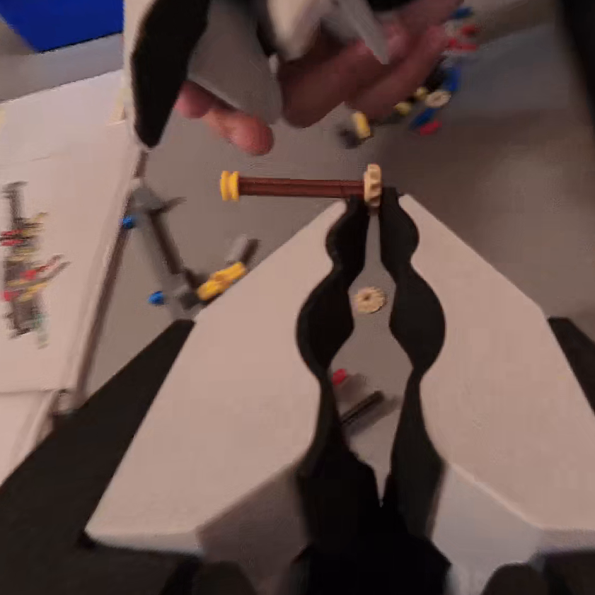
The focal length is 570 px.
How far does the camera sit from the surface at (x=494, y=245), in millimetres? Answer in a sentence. The depth of the surface at (x=494, y=245) is 236 mm.
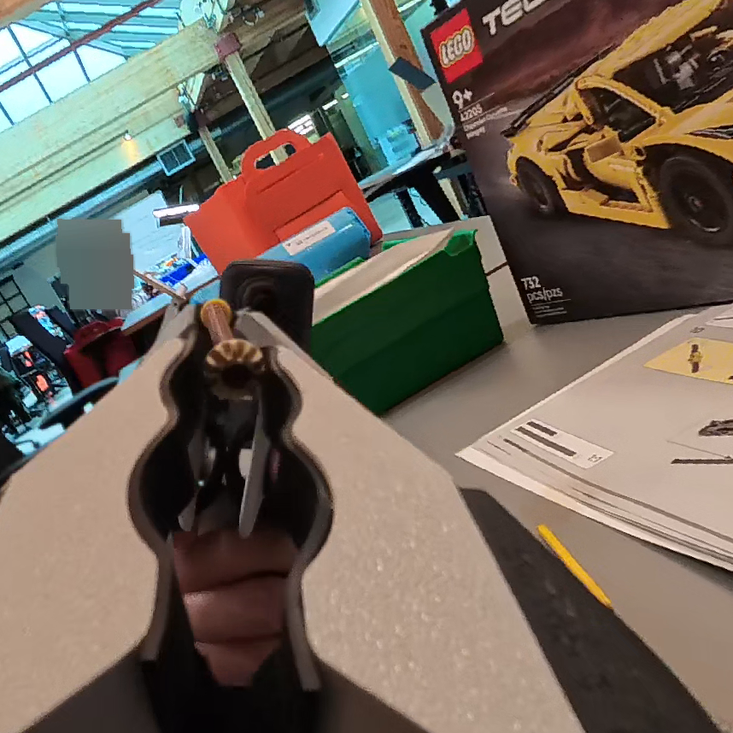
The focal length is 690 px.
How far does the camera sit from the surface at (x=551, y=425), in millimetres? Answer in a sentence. The depth of the surface at (x=551, y=425) is 462 mm.
